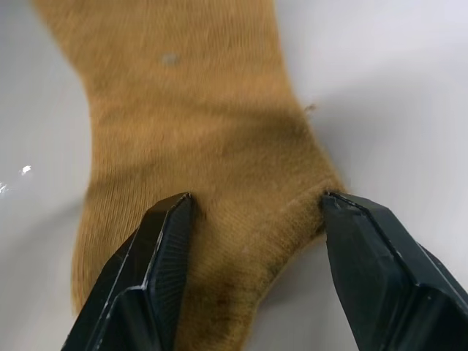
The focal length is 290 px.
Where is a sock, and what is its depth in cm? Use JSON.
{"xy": [195, 112], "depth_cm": 10.7}
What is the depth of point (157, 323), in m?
0.065
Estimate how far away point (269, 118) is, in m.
0.103
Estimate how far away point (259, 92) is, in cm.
10.5
